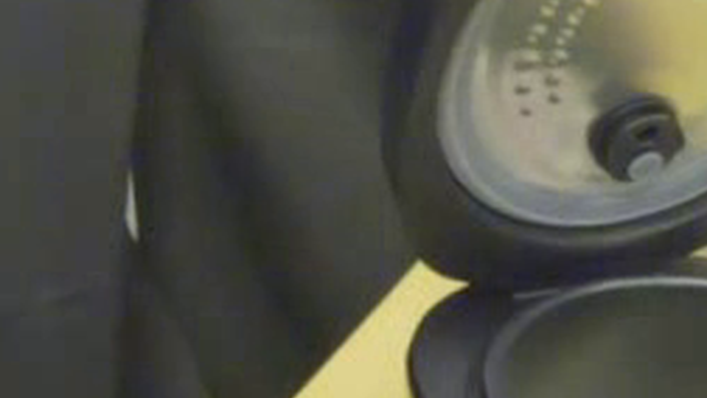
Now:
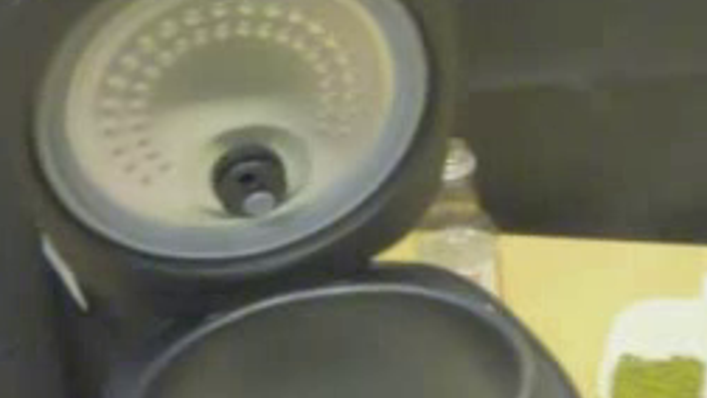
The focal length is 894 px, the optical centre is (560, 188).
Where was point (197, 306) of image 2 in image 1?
[511, 277]
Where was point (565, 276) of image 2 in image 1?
out of view
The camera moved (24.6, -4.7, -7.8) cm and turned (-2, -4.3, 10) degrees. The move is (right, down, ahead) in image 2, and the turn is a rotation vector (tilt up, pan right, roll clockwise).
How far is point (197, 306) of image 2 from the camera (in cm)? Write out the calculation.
Same point in image 1: (511, 277)
Lens distortion: too large to triangulate
Depth ≈ 53.4 cm
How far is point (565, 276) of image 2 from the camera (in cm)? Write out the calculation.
Same point in image 1: out of view, so can't triangulate
Depth ≈ 89.0 cm
